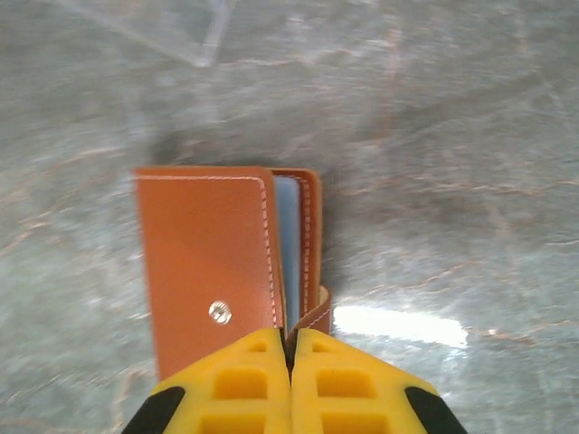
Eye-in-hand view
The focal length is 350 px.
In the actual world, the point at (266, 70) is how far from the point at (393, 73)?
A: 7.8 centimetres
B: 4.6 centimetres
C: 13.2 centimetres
B
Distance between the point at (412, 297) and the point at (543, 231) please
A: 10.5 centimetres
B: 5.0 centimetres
B
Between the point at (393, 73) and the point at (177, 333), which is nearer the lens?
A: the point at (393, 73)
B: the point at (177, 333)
A
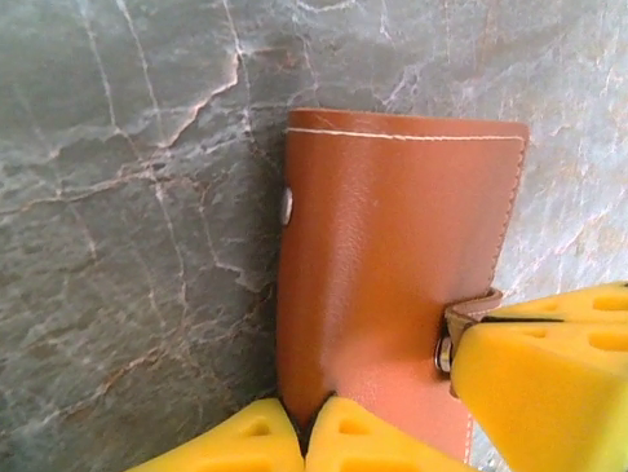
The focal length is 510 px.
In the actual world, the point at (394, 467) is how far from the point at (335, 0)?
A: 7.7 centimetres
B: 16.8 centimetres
A
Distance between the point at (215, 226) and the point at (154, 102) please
2.2 centimetres.
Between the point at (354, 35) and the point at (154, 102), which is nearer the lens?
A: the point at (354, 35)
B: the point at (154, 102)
B
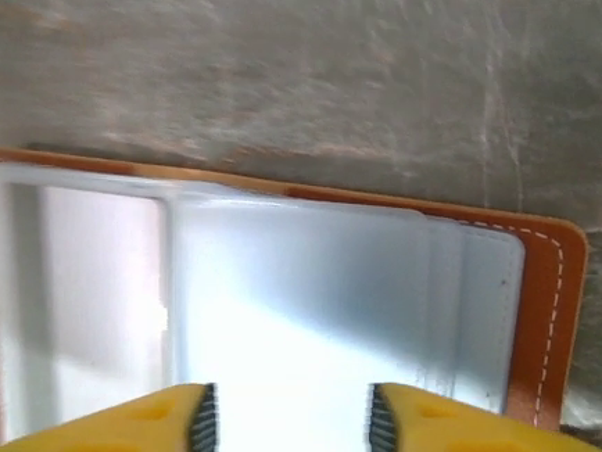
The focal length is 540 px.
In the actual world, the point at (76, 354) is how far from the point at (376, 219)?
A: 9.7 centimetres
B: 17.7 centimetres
A
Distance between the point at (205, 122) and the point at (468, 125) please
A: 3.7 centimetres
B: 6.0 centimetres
B
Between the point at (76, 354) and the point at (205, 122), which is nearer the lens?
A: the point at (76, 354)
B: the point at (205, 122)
B
